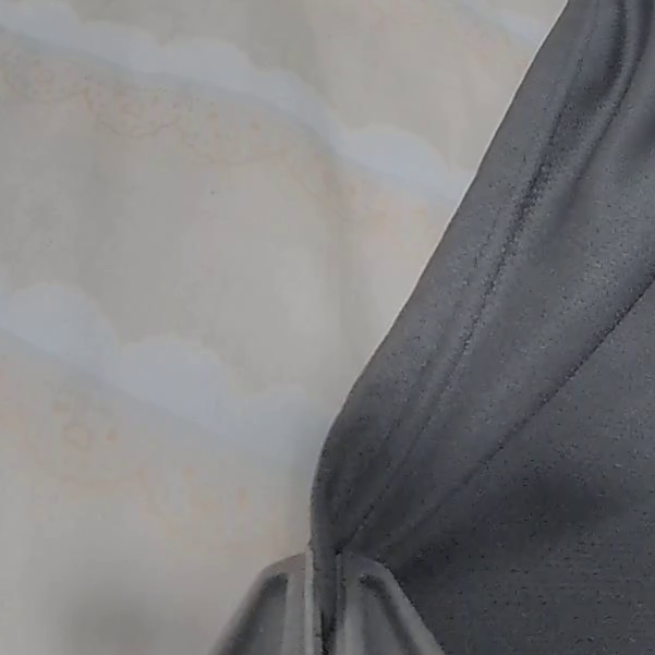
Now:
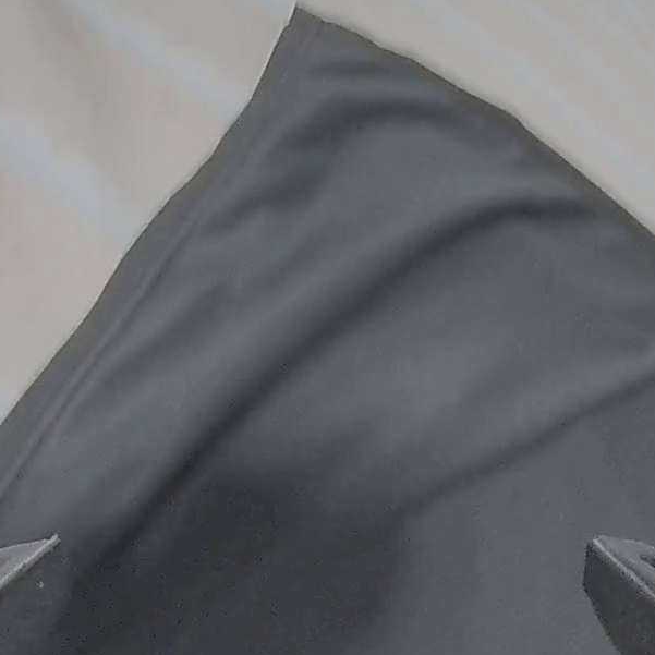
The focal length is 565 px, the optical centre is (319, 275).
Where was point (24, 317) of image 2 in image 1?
[371, 64]
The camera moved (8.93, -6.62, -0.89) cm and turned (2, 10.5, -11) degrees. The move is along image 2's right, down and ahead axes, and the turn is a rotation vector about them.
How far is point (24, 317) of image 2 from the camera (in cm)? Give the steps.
In image 1: (371, 64)
Lens distortion: too large to triangulate
Depth ≈ 16.5 cm
